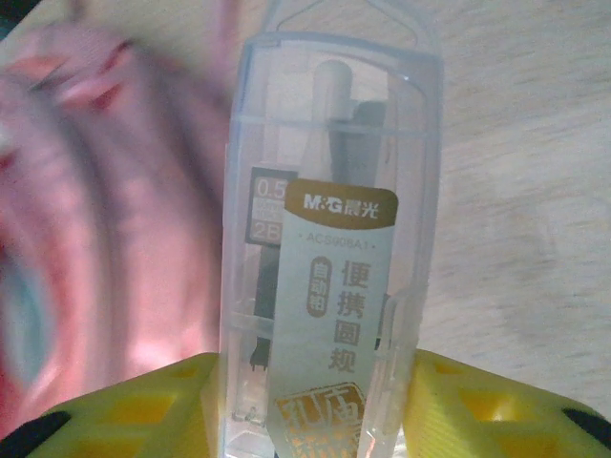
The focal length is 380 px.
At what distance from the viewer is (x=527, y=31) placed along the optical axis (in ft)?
0.687

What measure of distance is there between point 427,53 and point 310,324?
215mm

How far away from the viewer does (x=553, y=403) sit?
6.4 centimetres

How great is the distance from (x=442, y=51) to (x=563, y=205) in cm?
11.7

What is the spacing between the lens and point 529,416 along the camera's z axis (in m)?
0.062

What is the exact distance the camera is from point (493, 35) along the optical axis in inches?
8.56

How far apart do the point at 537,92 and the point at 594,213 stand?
0.074 m

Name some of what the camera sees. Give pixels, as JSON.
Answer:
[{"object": "clear compass case", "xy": [337, 187]}]

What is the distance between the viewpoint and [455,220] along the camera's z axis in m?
0.232

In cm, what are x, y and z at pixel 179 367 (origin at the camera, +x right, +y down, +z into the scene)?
(-2.8, 3.0, 8.1)

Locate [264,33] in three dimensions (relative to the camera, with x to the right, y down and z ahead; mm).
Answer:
(-33, -155, 290)

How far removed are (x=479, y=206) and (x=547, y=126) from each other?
0.056m

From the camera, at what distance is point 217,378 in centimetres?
8.2

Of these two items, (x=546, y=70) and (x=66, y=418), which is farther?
(x=546, y=70)

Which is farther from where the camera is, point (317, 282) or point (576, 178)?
point (576, 178)

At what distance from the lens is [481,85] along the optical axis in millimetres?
222

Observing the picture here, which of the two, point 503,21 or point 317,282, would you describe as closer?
point 317,282

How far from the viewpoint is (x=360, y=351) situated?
3.07 inches
